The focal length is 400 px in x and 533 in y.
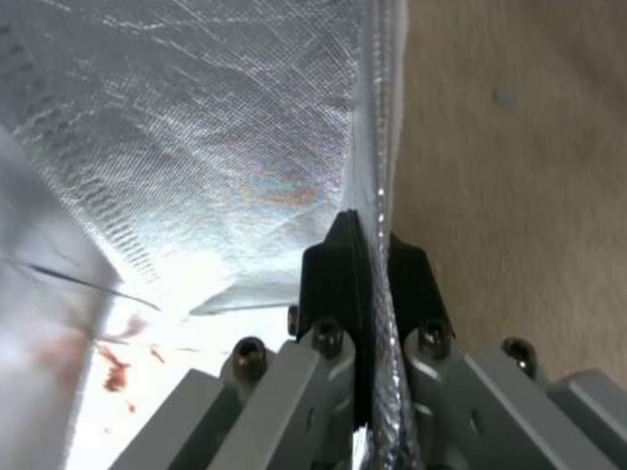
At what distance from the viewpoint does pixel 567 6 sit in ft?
2.00

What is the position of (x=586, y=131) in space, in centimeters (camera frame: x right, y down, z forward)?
(35.8, -10.2, 49.8)

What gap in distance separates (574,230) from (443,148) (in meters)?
0.16

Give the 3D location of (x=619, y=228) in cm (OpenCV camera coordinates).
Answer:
(35.2, -0.5, 43.7)

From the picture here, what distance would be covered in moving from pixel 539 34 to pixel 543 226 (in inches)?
10.94

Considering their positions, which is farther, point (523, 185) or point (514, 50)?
point (514, 50)

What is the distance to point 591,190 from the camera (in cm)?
45.7

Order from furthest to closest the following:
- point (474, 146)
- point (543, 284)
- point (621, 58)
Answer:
point (621, 58) → point (474, 146) → point (543, 284)

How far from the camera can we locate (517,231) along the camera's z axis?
0.42m

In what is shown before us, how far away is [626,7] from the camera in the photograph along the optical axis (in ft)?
2.05

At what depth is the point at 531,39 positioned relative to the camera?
56.7 centimetres

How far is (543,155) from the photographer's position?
475 mm

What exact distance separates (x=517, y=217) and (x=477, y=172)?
5.9cm

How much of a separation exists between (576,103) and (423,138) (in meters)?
0.24

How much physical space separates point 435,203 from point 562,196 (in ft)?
0.52

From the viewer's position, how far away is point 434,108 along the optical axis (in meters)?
0.49

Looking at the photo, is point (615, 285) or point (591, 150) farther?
point (591, 150)

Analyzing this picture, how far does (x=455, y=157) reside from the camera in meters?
0.46

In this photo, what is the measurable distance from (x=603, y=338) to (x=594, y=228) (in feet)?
0.35

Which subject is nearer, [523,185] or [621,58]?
[523,185]

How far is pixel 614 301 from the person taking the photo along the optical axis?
393mm

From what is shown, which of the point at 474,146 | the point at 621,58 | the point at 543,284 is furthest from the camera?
the point at 621,58

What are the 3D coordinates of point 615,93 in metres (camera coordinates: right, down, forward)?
(0.428, -0.151, 0.535)
